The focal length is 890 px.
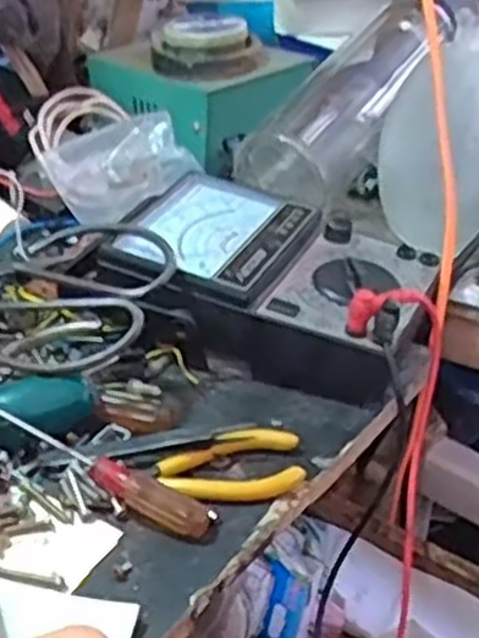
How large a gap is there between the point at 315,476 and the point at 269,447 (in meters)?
0.025

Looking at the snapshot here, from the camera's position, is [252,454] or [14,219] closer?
[252,454]

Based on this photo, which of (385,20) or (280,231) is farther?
(385,20)

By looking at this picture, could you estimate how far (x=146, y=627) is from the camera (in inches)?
13.18

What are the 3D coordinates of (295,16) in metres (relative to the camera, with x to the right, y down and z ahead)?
(0.042, -0.236, 0.757)

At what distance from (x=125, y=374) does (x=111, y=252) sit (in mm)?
64

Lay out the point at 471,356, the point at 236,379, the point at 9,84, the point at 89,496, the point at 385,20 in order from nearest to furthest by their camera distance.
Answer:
the point at 89,496 < the point at 236,379 < the point at 471,356 < the point at 9,84 < the point at 385,20

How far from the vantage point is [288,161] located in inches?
22.50

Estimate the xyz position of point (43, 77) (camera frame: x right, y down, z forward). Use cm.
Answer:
(-14.8, -17.9, 69.4)

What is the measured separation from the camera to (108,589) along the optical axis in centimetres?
34.8

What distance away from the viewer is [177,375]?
476 mm

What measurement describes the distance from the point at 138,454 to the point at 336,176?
0.997 feet

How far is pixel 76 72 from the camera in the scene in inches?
27.87

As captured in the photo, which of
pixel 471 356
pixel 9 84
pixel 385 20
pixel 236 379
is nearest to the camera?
pixel 236 379

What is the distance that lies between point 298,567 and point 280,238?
18.5 cm

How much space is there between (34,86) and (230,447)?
0.385m

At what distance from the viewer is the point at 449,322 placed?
527 millimetres

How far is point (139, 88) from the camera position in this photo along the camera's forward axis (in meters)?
0.643

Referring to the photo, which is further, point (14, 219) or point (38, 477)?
point (14, 219)

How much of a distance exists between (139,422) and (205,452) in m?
0.037

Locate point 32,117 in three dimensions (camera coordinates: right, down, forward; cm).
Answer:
(-13.9, -13.3, 61.3)

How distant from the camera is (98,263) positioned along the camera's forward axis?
1.549 feet

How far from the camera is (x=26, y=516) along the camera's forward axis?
381mm
